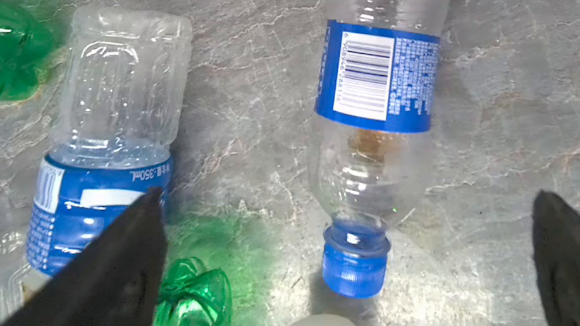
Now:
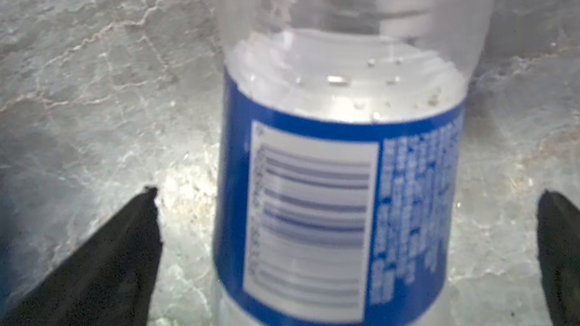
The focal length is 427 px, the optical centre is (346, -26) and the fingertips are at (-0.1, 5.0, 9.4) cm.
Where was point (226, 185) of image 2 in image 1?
[327, 67]
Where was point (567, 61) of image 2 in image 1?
[505, 51]
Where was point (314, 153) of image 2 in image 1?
[367, 41]
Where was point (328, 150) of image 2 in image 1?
[373, 39]
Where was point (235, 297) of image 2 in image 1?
[329, 116]
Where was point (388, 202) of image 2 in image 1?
[397, 66]
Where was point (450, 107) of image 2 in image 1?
[427, 34]
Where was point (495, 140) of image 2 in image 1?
[467, 96]
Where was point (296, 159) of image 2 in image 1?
[360, 44]
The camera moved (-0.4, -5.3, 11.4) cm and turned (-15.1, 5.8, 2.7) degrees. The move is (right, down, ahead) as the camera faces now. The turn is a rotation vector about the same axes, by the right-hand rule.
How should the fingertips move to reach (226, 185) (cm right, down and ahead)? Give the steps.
In image 1: (327, 67)
Lens distortion: small
With the camera's turn undone = (327, 67) rotated by (15.1, -5.8, -2.7) degrees = (286, -45)
Shift in y = -45 − 185 = -230 px
Pixels from centre = -45 − (-26) = -19 px
Depth = (focal length × move down − pixels from centre × move ahead) ÷ shift = (427 × (-5.3) − (-19) × 11.4) ÷ (-230) = (-2263.1 − (-216.6)) ÷ (-230) = -2046.5 ÷ (-230) = 8.9 cm
Right of the camera ≈ -2.5 cm
Down from the camera ≈ 4.1 cm
Offset = (right, down, depth) − fingertips = (-2.5, 4.1, 8.9) − (-0.1, 5.0, 9.4) = (-2.4, -0.9, -0.5) cm
Would the fingertips close on that exact spot? maybe
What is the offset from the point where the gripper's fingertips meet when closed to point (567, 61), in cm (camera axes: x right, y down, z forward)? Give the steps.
In image 1: (505, 51)
Lens distortion: small
With the camera's turn undone = (505, 51) rotated by (15.1, -5.8, -2.7) degrees = (457, -69)
Shift in y = -69 − 61 = -130 px
Pixels from centre = -69 − (-26) = -43 px
Depth = (focal length × move down − pixels from centre × move ahead) ÷ shift = (427 × (-5.3) − (-43) × 11.4) ÷ (-130) = (-2263.1 − (-490.2)) ÷ (-130) = -1772.9 ÷ (-130) = 13.6 cm
Right of the camera ≈ 7.0 cm
Down from the camera ≈ 2.6 cm
Offset = (right, down, depth) − fingertips = (7.0, 2.6, 13.6) − (-0.1, 5.0, 9.4) = (7.1, -2.4, 4.2) cm
Would the fingertips close on that exact spot? no
